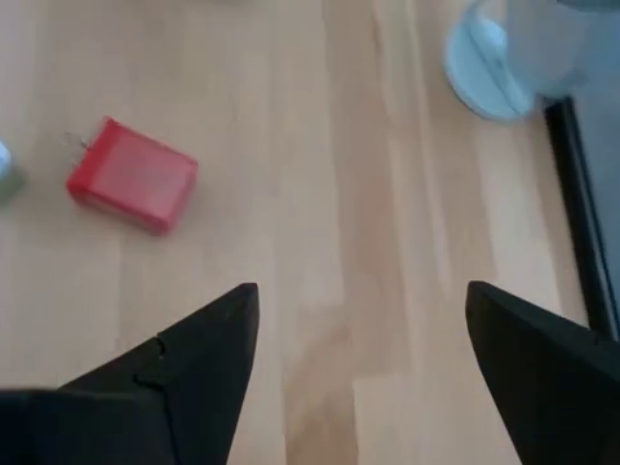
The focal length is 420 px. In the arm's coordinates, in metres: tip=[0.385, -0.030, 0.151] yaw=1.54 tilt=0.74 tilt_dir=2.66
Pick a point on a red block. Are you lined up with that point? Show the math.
Red block: at (132, 178)
Going straight down, the gripper lands at: (243, 333)
Offset right in the picture ≈ -0.071 m
Offset up in the picture ≈ 0.078 m
Picture right, in the arm's axes = (cos(yaw), sin(yaw)) = (cos(1.54), sin(1.54)) = (0.031, 1.000)
Picture up, in the arm's axes = (-sin(yaw), cos(yaw)) = (-1.000, 0.031)
Move = offset right * picture right + offset up * picture up = -0.071 * (0.031, 1.000) + 0.078 * (-1.000, 0.031) = (-0.080, -0.069) m
New position = tip + move = (0.385, -0.030) + (-0.080, -0.069) = (0.305, -0.099) m
Length of the move = sqrt((-0.080)^2 + (-0.069)^2) = 0.106 m
Lined up (within 0.02 m)? 0.106 >= 0.02, so no
